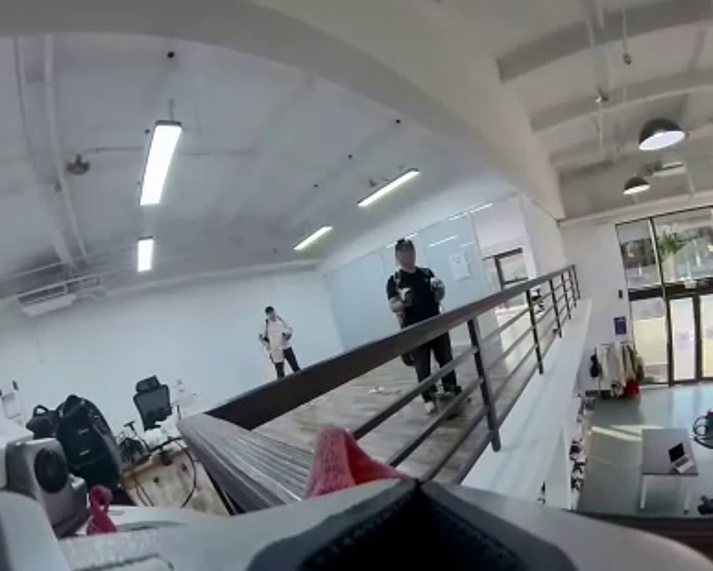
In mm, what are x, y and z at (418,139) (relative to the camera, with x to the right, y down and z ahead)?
(863, -2280, 4145)

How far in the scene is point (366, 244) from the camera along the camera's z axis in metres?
5.898

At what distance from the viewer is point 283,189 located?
4956mm

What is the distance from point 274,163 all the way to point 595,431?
7.530m

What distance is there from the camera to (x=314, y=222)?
20.953ft

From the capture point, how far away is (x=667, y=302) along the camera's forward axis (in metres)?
3.887

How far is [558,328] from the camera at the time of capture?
9.355ft

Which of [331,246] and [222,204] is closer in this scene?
[222,204]

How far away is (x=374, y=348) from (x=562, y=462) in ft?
7.967

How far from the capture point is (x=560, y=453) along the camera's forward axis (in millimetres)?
1752

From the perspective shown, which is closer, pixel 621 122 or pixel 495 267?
pixel 621 122

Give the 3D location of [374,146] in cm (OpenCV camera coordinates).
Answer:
(20.7, -213.2, 424.2)

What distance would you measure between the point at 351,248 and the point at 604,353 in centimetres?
629.2

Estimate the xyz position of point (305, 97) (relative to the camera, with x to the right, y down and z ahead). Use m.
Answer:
(-0.643, -2.154, 3.076)

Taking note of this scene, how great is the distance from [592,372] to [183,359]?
9020 millimetres

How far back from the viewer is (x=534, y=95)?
3.114 metres

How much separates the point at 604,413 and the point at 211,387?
8.393 m

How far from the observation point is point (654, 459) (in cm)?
183.7

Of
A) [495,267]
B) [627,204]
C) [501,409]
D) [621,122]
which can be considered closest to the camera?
[501,409]

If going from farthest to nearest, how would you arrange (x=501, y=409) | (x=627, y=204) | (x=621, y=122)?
(x=627, y=204)
(x=621, y=122)
(x=501, y=409)

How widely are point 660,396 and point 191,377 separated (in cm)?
1009.9

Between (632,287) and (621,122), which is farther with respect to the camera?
(632,287)

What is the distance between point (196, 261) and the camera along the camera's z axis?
5.355m
